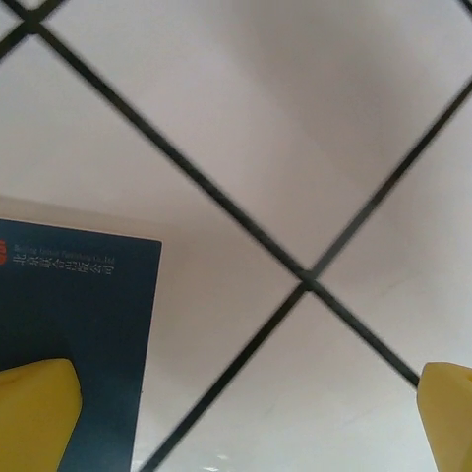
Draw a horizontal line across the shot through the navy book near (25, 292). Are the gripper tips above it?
no
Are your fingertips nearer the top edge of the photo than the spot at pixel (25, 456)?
yes
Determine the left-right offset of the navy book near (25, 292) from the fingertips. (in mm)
left by 55 millimeters
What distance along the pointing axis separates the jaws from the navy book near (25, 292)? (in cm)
around 1.1 centimeters
